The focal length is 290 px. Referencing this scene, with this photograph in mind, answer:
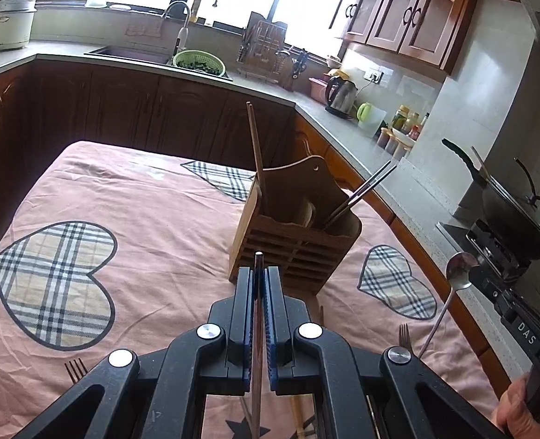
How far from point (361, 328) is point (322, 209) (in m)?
0.182

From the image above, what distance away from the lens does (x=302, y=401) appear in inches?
10.64

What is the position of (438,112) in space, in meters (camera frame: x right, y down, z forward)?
(0.783, -0.473, 1.119)

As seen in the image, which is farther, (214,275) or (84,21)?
(84,21)

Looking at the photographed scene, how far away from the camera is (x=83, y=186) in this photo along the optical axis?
0.419m

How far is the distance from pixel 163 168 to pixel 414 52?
1.338 metres

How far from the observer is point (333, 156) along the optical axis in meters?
1.134

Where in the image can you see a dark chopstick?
(255,357)

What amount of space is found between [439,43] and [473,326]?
3.989ft

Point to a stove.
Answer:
(499, 255)

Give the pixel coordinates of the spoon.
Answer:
(446, 302)

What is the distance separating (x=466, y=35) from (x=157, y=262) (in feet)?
4.879

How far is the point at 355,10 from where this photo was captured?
5.148ft

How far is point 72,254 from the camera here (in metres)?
0.310

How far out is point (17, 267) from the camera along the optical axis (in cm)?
25.5

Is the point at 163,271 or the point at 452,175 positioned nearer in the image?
the point at 163,271

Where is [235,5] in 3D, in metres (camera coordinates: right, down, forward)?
(-0.207, -1.378, 1.519)

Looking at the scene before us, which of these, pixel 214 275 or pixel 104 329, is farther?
pixel 214 275

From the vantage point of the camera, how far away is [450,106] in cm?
105.0

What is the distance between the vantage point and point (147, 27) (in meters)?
1.440

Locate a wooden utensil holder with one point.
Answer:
[292, 238]
